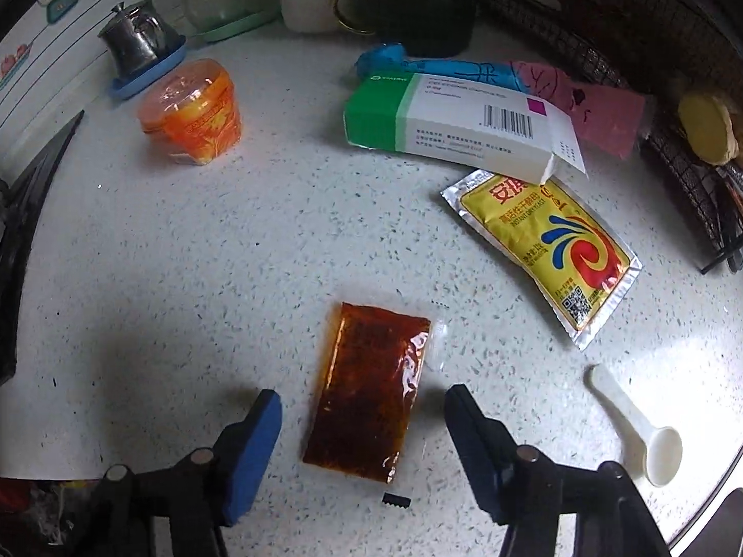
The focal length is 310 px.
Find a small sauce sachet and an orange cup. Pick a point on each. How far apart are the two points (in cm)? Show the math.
Small sauce sachet: at (369, 391), depth ≈ 11.5 cm
Orange cup: at (192, 112), depth ≈ 12.9 cm
Difference in the image plane ≈ 17.3 cm
Depth difference = 12.9 - 11.5 = 1.4 cm
Total distance = √(difference in the image plane² + depth difference²) = √(17.3² + 1.4²) = 17.4 cm
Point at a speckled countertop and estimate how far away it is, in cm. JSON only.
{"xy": [208, 281], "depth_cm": 13.7}
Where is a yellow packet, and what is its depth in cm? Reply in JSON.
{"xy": [548, 250], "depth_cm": 11.9}
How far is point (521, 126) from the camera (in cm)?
11.6
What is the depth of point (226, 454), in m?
0.076
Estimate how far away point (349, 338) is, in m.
0.121
